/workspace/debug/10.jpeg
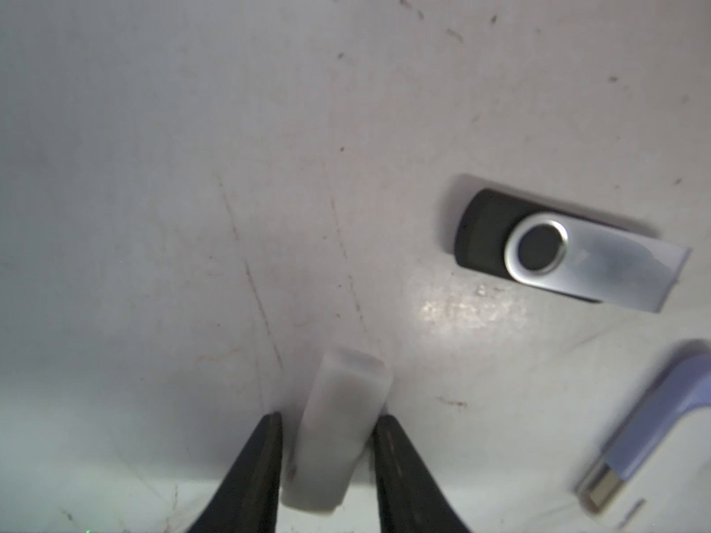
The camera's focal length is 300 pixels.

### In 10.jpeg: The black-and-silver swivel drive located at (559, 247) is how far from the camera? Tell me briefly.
7.5 centimeters.

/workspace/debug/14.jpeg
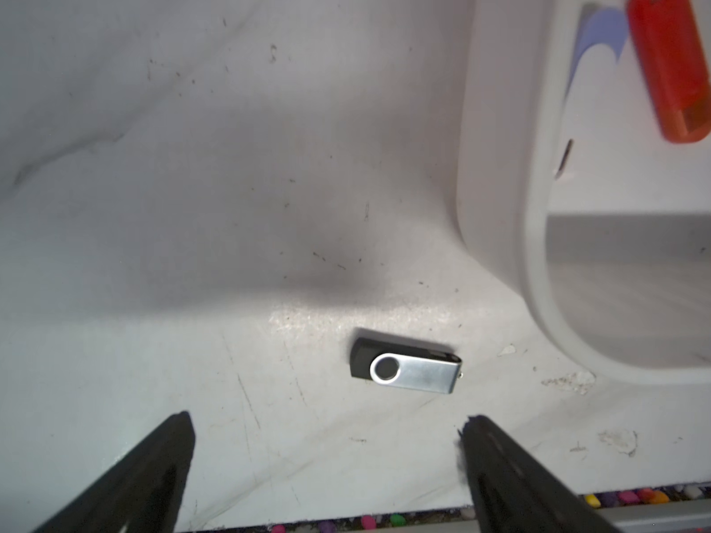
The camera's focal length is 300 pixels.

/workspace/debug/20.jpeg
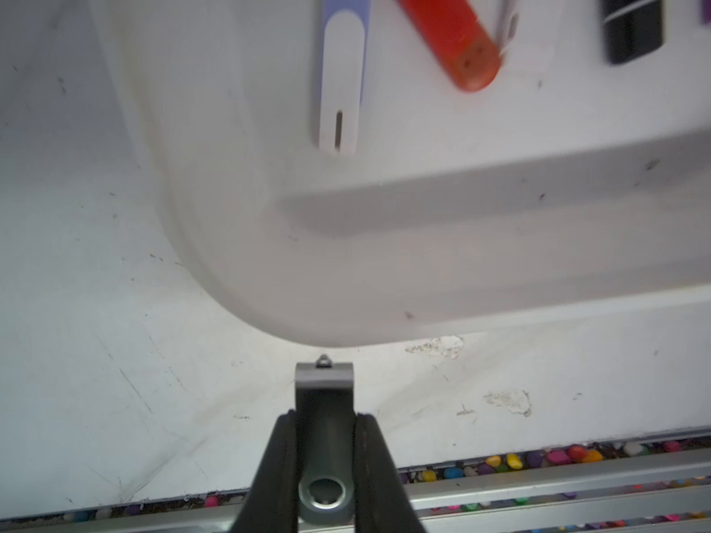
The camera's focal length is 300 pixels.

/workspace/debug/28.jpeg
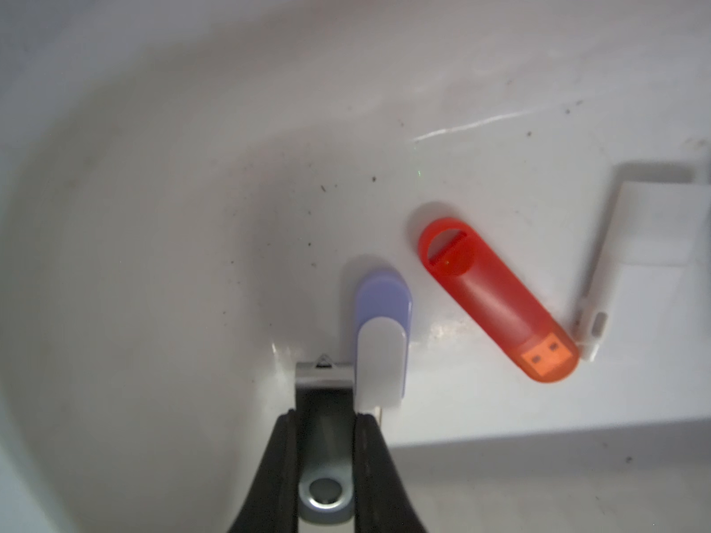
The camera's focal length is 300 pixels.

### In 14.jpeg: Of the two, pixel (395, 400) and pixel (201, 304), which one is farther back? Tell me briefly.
It's pixel (395, 400).

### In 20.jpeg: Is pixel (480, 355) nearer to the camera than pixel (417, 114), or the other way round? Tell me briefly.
Pixel (417, 114) is the nearer one.

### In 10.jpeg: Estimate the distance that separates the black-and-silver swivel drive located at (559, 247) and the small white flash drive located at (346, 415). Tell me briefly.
Approximately 7.1 centimeters.

